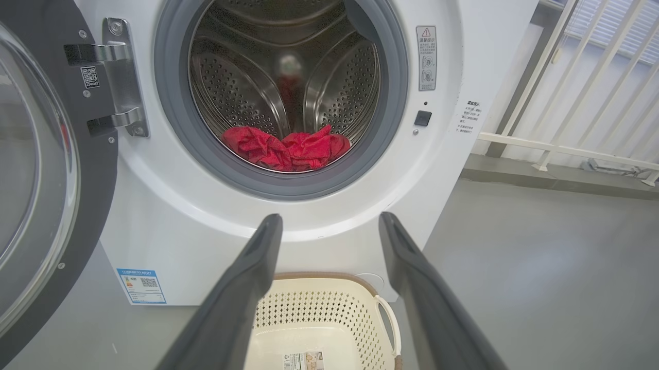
The vector from the clothes at 288,151 to the basket at 318,280 has a length of 10.3 in.
From the camera's viewpoint, the farther of the washing machine door at 97,170 and the clothes at 288,151 is the clothes.
In camera coordinates, the spot at 330,161 has a depth of 18.7 in.
The camera depth at the basket at 318,280 is 19.8 in.
